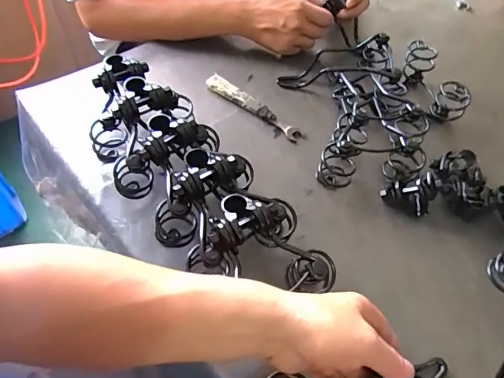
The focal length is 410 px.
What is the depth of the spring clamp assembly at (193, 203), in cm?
44.7
